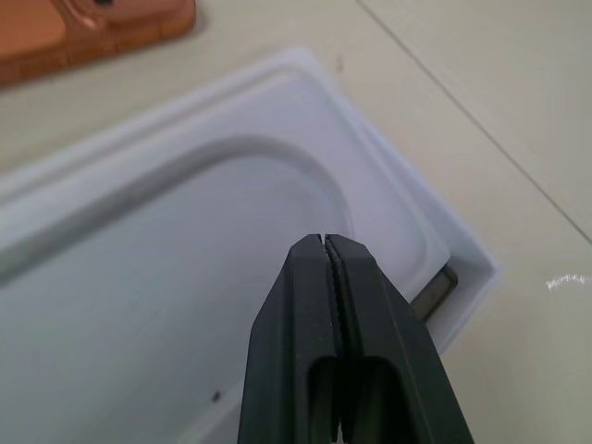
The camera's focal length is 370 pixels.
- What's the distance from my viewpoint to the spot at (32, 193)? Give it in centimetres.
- 10 centimetres
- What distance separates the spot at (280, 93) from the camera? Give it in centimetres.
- 14 centimetres
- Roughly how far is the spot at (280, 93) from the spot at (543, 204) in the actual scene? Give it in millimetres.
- 126 millimetres
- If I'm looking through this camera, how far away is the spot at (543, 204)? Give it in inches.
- 6 inches
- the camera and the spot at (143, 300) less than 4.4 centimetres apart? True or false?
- false
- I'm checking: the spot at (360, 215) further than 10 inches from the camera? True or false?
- false
